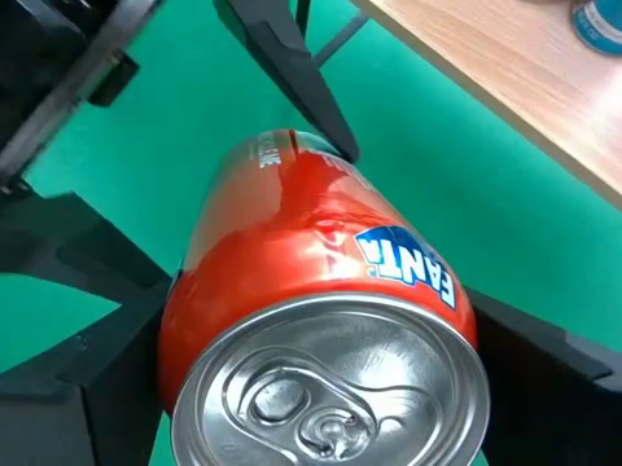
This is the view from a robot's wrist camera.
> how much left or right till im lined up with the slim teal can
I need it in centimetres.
18.5 right
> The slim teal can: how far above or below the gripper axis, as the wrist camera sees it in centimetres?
8.1 up
